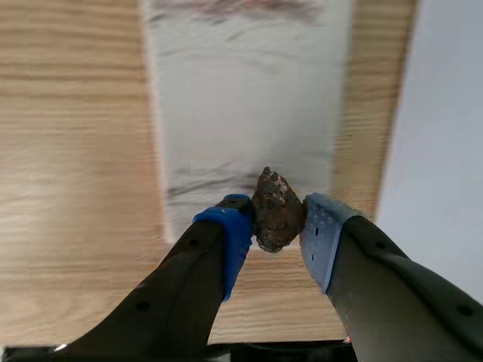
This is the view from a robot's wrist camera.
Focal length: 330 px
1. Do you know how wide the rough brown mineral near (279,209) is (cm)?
2.0 centimeters
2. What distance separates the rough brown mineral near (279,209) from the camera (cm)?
12.4 centimeters
